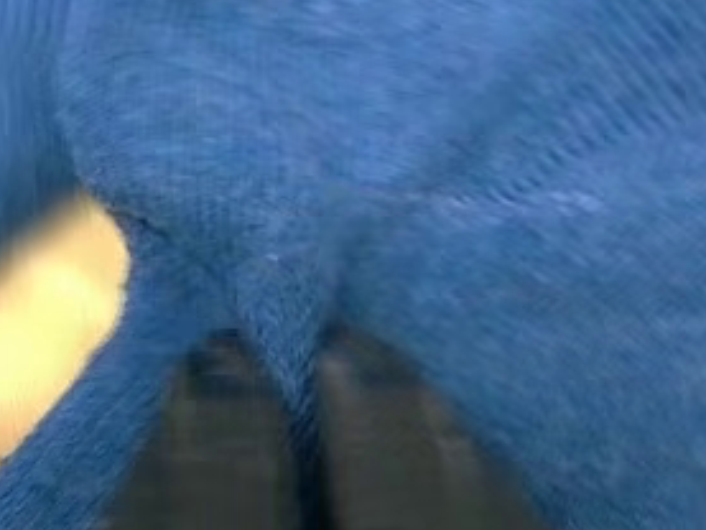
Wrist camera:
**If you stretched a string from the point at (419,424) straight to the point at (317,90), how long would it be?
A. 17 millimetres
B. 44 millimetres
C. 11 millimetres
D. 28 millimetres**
B.

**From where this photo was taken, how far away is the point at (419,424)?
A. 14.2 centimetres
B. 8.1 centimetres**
B.

